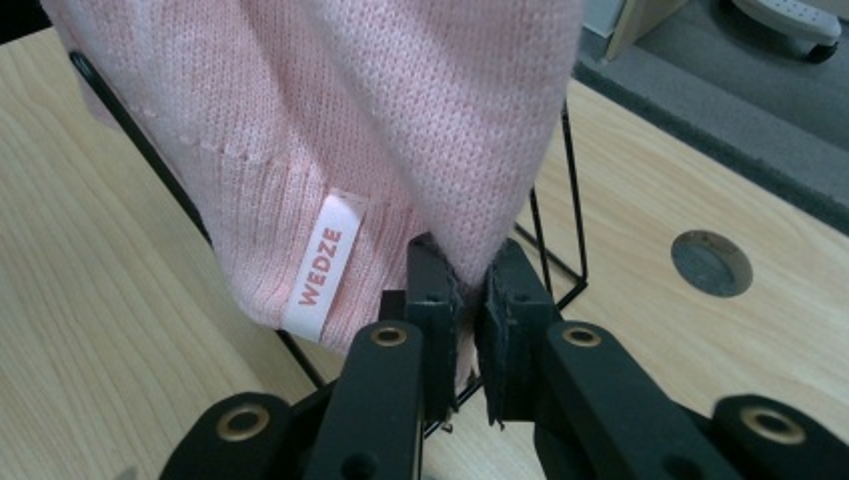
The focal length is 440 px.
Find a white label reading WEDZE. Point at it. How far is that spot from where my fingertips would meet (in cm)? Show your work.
Where the fingertips would meet: at (458, 265), depth ≈ 11.2 cm
White label reading WEDZE: at (335, 231), depth ≈ 12.4 cm
Ahead = object depth - fingertip depth = 12.4 - 11.2 = 1.2 cm
Right of the fingertips ≈ -3.4 cm
Down from the fingertips ≈ -0.9 cm
Straight-line distance = √(ahead² + right² + down²) = √(1.2² + (-3.4)² + (-0.9)²) = 3.7 cm
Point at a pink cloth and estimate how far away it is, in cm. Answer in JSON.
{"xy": [387, 99], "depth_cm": 8.2}
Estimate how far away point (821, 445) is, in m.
0.05
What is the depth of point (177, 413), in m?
0.23
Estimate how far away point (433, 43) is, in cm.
7.6
